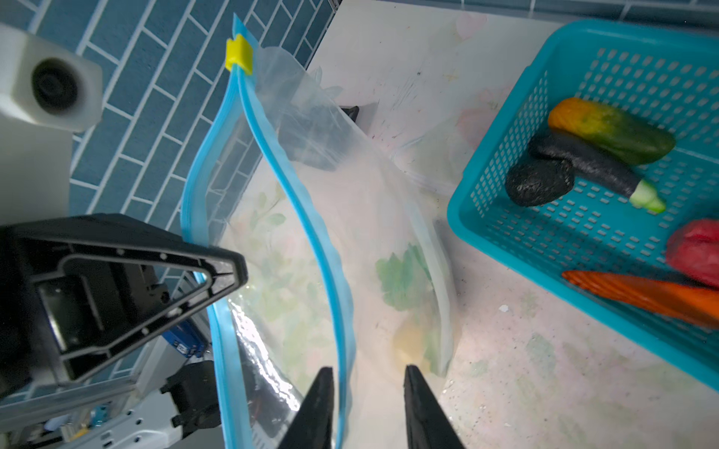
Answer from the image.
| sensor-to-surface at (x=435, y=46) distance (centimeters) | 47 |
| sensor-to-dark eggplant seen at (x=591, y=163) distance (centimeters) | 31 |
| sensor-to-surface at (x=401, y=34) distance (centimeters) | 50 |
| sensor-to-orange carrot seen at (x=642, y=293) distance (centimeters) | 28 |
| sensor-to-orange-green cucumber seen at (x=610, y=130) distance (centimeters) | 30 |
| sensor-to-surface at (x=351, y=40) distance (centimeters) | 55 |
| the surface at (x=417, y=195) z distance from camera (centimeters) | 43 |
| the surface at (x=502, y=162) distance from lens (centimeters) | 33 |
